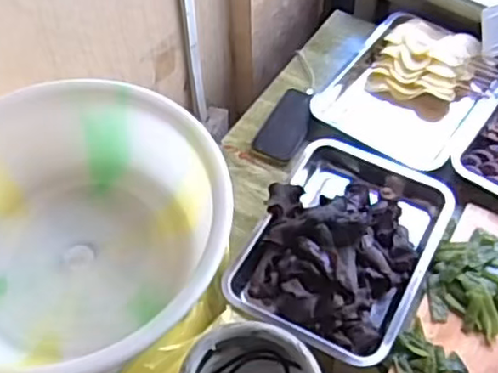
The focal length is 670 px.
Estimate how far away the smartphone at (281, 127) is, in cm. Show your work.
Opposite edges: (308, 94), (266, 159)
True size parallel to the image plane ≈ 14.3 cm
Apparent size = √((308 - 266)² + (159 - 94)²) = 77 px
Depth = focal length · true size / apparent size = 670 · 14.3 / 77 = 124.4 cm
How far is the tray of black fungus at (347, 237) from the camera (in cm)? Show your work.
Opposite edges: (390, 160), (305, 344)
True size parallel to the image plane ≈ 31.8 cm
Apparent size = √((390 - 305)² + (344 - 160)²) = 203 px
Depth = focal length · true size / apparent size = 670 · 31.8 / 203 = 105.0 cm
